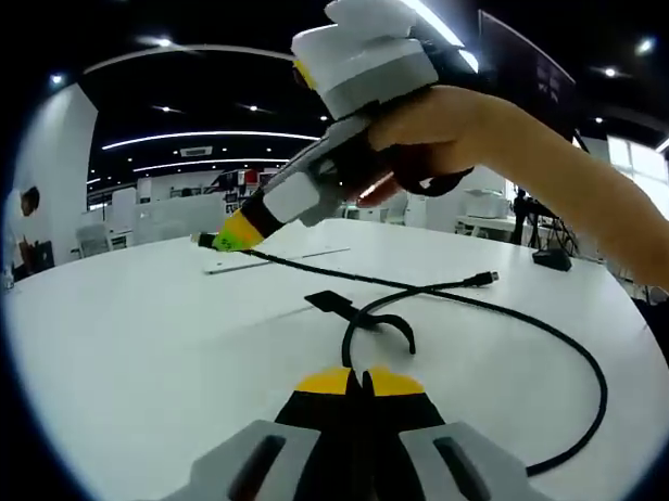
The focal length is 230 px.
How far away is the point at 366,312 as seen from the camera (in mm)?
205

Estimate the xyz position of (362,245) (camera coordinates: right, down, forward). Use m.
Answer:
(0.064, -0.011, 0.525)

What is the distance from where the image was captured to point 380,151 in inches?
4.51

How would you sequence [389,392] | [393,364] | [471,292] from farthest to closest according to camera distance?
[471,292] > [393,364] > [389,392]

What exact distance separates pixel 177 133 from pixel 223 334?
530.8 centimetres

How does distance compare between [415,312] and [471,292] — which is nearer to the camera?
[415,312]

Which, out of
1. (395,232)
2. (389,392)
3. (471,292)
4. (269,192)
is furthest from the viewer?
(395,232)

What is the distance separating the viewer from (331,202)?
129 millimetres

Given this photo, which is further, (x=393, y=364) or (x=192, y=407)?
(x=393, y=364)

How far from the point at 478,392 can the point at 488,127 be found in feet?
0.514

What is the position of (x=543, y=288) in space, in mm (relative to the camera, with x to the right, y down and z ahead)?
(299, 53, 224)

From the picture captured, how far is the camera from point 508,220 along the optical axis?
1.770 metres

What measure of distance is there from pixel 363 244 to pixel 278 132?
5.086 meters

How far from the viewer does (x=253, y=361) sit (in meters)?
0.142

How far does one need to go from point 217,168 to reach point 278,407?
6980mm

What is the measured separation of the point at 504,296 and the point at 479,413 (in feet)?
0.628

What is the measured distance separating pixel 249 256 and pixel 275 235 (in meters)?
0.260

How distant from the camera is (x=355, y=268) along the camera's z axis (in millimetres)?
356

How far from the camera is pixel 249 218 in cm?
13.5

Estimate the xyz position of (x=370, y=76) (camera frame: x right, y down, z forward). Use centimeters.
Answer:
(1.5, -8.1, 8.3)

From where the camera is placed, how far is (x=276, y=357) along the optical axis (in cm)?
14.9

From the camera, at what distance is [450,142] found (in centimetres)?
10.9

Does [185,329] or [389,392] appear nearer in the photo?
[389,392]
